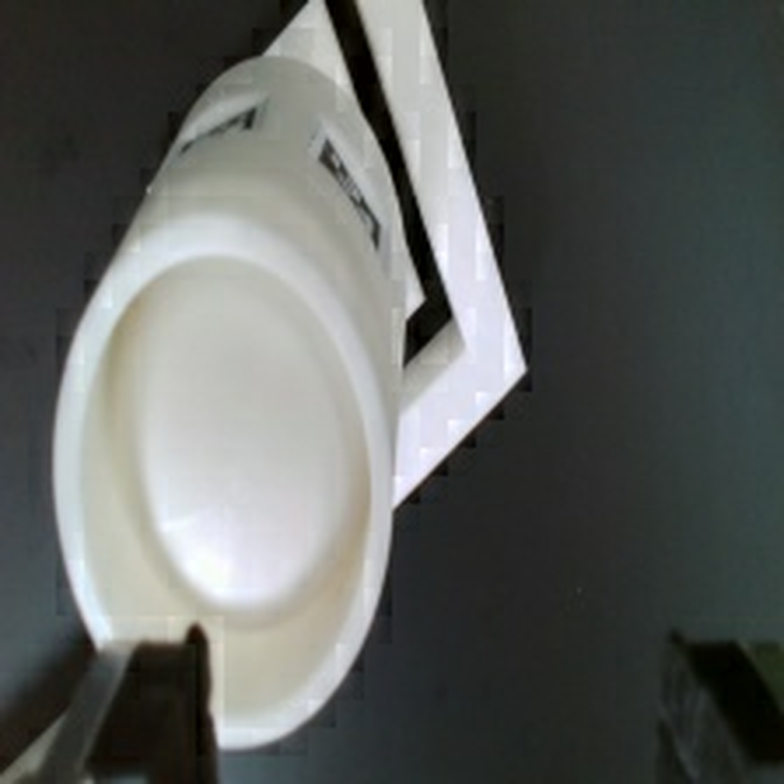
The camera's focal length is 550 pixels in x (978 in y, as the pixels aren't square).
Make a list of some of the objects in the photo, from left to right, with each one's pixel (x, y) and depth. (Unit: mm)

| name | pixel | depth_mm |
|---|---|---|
| white cylindrical container | [229, 404] | 113 |
| white rectangular frame | [474, 362] | 238 |

